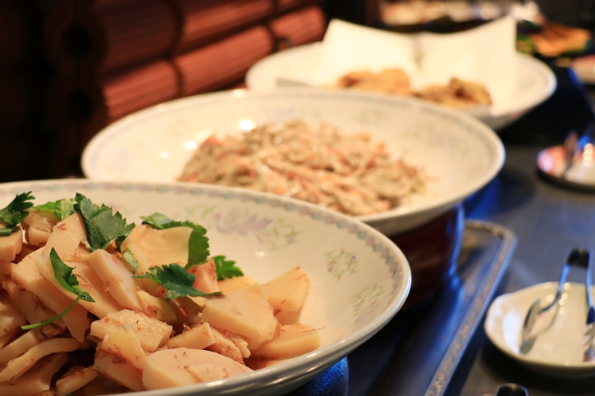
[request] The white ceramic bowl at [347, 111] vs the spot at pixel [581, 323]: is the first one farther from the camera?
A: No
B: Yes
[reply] B
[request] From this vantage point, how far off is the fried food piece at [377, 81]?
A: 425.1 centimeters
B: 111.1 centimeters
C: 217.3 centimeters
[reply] B
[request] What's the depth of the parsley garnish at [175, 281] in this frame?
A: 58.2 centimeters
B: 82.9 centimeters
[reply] A
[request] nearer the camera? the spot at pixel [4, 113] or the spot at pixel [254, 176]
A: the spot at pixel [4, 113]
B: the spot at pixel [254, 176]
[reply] B
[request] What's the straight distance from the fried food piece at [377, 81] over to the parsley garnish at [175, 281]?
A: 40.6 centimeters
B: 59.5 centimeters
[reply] B
